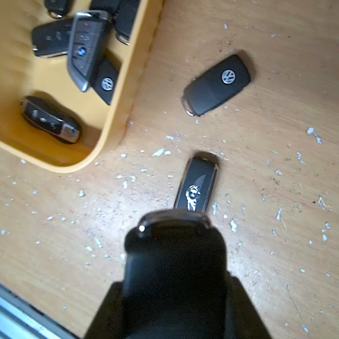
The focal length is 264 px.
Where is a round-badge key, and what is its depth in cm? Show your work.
Pixel: (217, 84)
Edges: (205, 71), (225, 102)
Apparent span = √((225 − 205)² + (102 − 71)²) = 37 px
True span ≈ 3.4 cm
Depth = focal length × true span ÷ apparent span = 264 × 3.4 ÷ 37 = 24.3 cm
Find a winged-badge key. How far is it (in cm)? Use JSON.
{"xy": [196, 187], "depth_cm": 25.9}
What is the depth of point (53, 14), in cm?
31.1
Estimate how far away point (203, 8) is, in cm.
27.1
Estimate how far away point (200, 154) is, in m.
0.28
